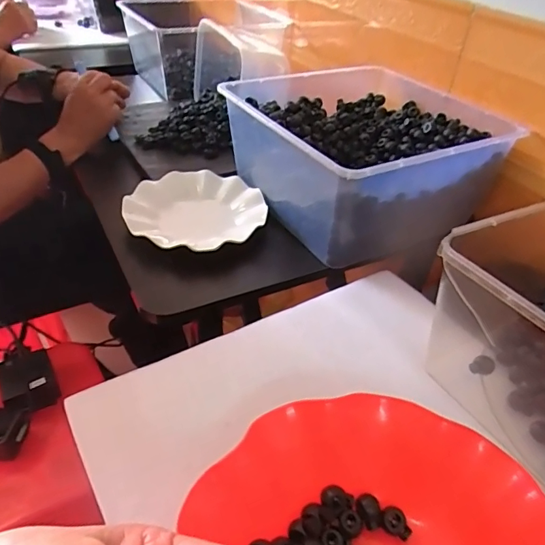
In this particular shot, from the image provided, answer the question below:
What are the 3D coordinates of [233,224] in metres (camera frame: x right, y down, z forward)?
(-0.052, -0.064, 0.628)

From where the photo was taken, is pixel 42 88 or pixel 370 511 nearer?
pixel 370 511

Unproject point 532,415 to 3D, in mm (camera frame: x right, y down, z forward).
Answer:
(223, 122, 405)

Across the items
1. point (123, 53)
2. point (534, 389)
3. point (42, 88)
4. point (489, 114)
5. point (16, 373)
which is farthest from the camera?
point (123, 53)

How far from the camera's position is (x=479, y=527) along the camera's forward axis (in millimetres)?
300

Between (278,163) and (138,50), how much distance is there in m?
0.781

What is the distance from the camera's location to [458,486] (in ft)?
1.028

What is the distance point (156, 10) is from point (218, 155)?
23.30 inches

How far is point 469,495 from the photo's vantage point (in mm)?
308

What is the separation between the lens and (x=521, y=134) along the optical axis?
584 mm

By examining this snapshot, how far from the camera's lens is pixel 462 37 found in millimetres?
654

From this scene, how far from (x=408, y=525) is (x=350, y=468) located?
52mm

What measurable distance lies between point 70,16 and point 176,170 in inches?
39.25

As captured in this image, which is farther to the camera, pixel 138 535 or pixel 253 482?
pixel 253 482

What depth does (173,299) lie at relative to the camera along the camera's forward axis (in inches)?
23.56

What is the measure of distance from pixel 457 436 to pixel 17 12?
1.373 m

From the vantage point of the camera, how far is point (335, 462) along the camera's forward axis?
13.29 inches

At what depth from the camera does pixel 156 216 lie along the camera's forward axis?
0.636 metres

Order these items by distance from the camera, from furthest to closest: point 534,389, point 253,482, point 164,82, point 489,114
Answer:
point 164,82 → point 489,114 → point 534,389 → point 253,482

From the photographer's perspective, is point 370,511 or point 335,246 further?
point 335,246

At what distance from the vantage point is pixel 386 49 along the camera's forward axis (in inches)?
38.44

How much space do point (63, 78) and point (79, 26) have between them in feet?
2.014

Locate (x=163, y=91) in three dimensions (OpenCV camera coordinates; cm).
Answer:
(-24.2, -40.2, 104.2)
